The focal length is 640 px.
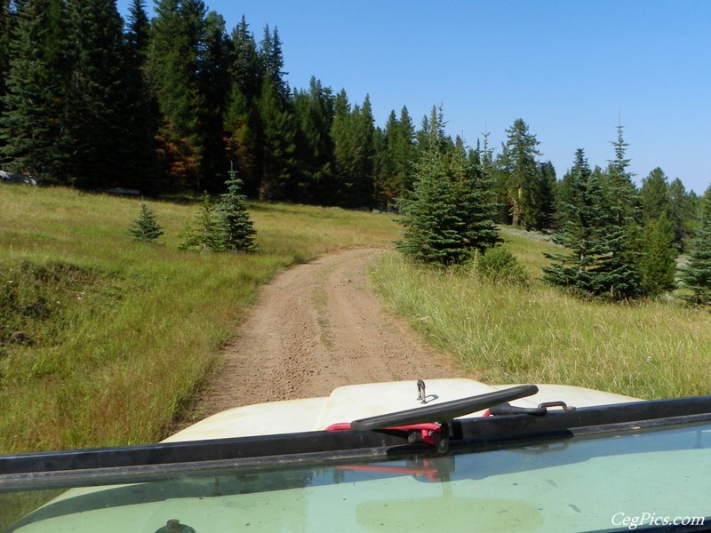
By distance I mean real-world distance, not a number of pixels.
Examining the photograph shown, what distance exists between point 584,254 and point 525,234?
180ft

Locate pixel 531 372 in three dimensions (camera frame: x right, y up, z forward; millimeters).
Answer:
(2040, -1228, 7383)

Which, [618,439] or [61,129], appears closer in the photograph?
[618,439]

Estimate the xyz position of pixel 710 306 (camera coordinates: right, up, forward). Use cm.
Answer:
(1250, -142, 2248)

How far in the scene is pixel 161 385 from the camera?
695cm

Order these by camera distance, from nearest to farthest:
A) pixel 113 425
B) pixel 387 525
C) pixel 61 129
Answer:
pixel 387 525, pixel 113 425, pixel 61 129

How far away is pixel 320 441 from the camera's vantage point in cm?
207

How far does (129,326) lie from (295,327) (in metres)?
2.91

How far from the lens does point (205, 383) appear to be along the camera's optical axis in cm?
766

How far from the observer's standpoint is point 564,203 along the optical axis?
1927 cm

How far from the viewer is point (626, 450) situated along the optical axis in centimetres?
228

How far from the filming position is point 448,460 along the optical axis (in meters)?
2.11

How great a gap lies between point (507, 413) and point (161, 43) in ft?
230

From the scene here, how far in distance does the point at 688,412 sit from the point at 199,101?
216 ft

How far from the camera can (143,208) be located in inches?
885

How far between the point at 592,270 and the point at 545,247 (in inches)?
1585

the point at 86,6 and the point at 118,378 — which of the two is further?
the point at 86,6

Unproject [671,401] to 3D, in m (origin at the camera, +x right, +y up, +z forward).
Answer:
(1.24, -0.53, 2.52)

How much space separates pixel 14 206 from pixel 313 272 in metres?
17.8

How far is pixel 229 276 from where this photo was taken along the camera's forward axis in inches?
611

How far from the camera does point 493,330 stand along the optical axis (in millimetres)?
9203

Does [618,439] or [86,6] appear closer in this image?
[618,439]

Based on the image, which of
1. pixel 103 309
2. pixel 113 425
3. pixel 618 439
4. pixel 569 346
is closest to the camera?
pixel 618 439
